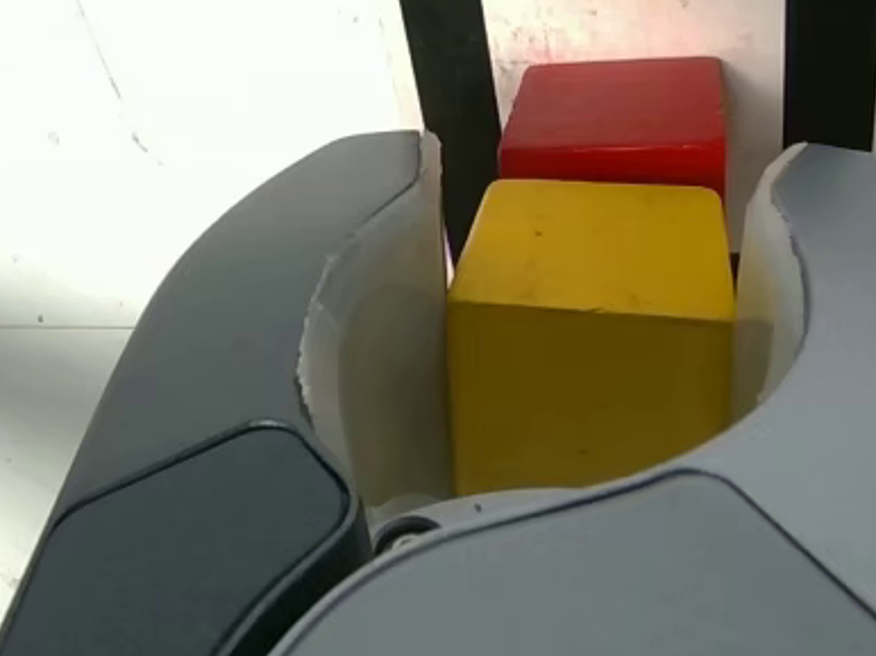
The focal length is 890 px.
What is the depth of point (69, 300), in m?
0.266
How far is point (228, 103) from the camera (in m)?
0.217
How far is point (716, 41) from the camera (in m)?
0.183
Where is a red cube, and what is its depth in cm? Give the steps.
Location: (625, 121)
Endpoints: (507, 128), (725, 128)
Size in the image = 725 - 507 = 218 px
Actual size: about 3.9 cm
Depth = focal length * actual size / size in the image = 890 * 3.9 / 218 = 15.9 cm
